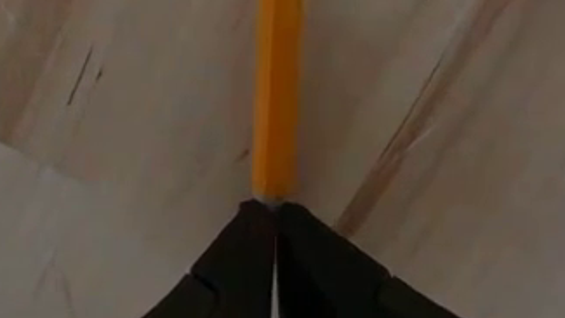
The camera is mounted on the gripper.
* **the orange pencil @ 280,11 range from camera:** 10.1 centimetres
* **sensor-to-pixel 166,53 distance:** 10.3 centimetres
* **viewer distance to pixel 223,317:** 6.4 centimetres
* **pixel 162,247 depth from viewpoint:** 11.2 centimetres
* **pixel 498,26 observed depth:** 10.8 centimetres
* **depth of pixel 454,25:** 10.7 centimetres
